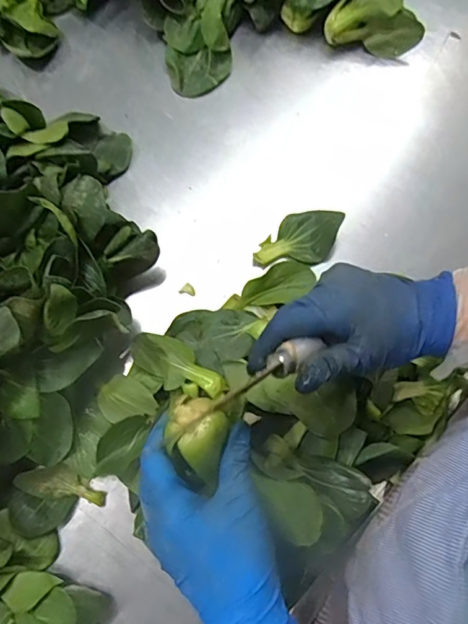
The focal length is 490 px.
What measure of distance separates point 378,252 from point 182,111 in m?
0.258

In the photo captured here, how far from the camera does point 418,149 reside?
53.1 centimetres

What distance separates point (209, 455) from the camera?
292 millimetres

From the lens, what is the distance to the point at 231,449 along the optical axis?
301 millimetres

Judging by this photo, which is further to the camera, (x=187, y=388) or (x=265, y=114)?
(x=265, y=114)

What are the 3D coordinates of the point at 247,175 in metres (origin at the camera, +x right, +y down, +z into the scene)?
(0.013, -0.143, 0.524)

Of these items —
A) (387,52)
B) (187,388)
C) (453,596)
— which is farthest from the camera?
(387,52)

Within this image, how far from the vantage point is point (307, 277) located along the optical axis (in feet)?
1.575

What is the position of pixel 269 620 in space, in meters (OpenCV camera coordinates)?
(0.020, 0.170, 0.258)

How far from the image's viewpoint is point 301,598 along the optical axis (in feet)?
1.351

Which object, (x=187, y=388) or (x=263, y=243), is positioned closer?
(x=187, y=388)

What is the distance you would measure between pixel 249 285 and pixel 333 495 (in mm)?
202

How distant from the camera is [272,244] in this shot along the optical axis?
0.497m

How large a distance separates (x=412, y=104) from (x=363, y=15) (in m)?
0.103

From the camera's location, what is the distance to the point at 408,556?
227 mm

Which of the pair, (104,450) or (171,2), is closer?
(104,450)

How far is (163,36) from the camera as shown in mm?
544

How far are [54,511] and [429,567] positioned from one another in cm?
34.3

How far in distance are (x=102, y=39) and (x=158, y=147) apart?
0.482 feet

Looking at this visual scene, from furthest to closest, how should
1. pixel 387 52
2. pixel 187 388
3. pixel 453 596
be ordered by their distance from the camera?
pixel 387 52 > pixel 187 388 > pixel 453 596

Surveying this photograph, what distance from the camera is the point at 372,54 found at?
553mm

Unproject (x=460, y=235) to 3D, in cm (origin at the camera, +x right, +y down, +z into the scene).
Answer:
(23.1, -7.7, 51.7)

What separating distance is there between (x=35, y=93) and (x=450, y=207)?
46.0 cm
